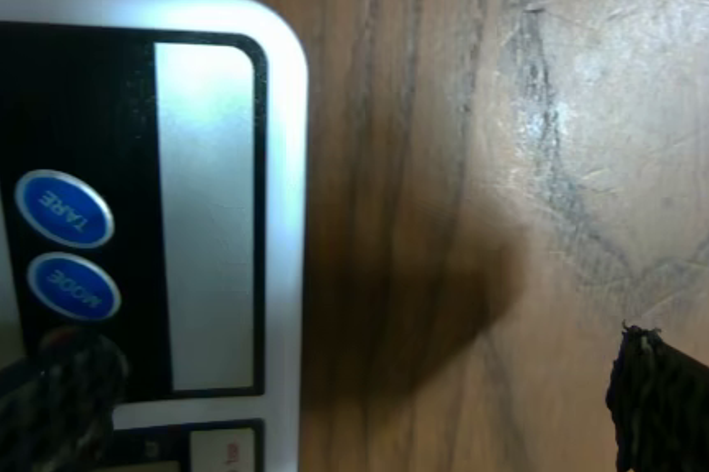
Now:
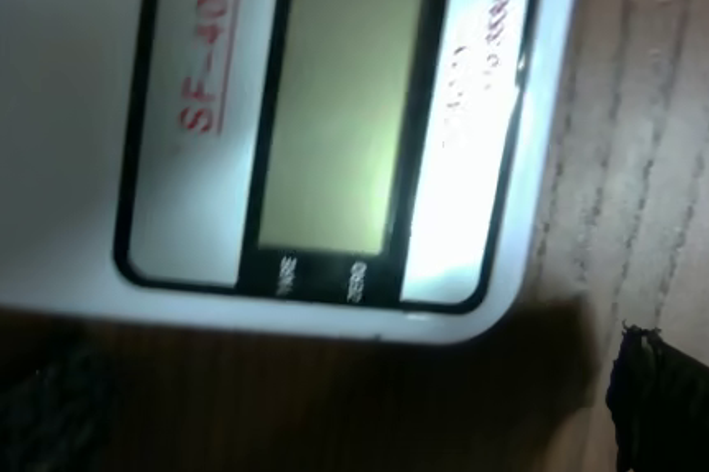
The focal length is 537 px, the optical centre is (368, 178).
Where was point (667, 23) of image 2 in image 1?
[400, 417]
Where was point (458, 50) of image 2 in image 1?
out of view
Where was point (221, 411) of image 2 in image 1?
out of view
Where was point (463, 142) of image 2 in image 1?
out of view
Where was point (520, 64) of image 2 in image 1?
out of view
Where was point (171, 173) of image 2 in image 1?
out of view
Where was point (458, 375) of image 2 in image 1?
out of view
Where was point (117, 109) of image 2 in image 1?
out of view
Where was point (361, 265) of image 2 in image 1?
out of view
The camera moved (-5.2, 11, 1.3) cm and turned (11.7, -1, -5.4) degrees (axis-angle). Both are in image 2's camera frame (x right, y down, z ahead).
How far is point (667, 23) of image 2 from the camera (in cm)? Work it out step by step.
In image 1: (400, 417)
Lens distortion: small
Without the rotation = (400, 417) rotated by (-11.7, 1, 5.4) degrees = (383, 567)
Parallax in y = 567 − 23 = 544 px
Pixels from centre = 567 − 178 = 389 px
Depth = (focal length × move down − pixels from centre × move ahead) / parallax = (537 × 11 − 389 × 1.3) / 544 = (5907 − 505.7) / 544 = 5401.3 / 544 = 9.9 cm
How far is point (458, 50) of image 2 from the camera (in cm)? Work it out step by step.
In image 1: out of view, so can't triangulate
Depth ≈ 8.1 cm
